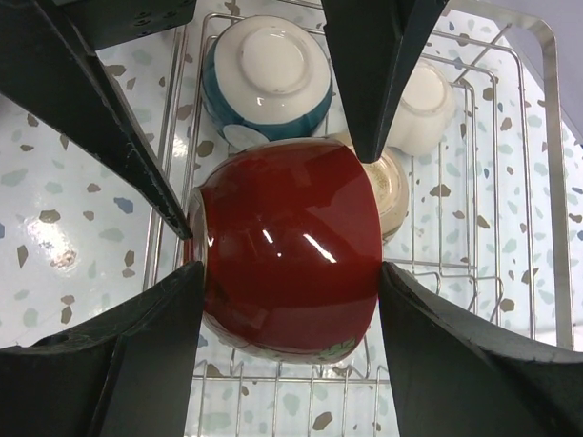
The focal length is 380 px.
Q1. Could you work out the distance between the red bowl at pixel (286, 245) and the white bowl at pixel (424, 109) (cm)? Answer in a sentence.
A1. The red bowl at pixel (286, 245) and the white bowl at pixel (424, 109) sit about 25.4cm from each other.

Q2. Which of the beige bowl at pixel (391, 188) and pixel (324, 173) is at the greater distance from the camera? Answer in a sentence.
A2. For the beige bowl at pixel (391, 188) versus pixel (324, 173), the deeper object is the beige bowl at pixel (391, 188).

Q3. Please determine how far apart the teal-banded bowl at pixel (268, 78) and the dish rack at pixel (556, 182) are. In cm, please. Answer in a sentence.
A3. Measured point to point, the teal-banded bowl at pixel (268, 78) and the dish rack at pixel (556, 182) are 24.5cm apart.

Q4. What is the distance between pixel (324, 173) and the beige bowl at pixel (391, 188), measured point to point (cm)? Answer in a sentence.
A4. The distance of pixel (324, 173) from the beige bowl at pixel (391, 188) is about 15.1cm.

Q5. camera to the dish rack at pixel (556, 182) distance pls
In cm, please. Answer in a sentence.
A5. The distance from the camera to the dish rack at pixel (556, 182) comes out to 30.0cm.

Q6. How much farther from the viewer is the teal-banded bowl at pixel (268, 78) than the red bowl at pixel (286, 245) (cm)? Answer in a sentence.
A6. Behind the red bowl at pixel (286, 245), at a greater camera distance, sits the teal-banded bowl at pixel (268, 78), by 14.4cm.

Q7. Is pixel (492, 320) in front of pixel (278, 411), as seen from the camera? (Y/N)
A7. N

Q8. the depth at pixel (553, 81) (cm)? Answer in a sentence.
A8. The distance between the lens and pixel (553, 81) is 31.3cm.

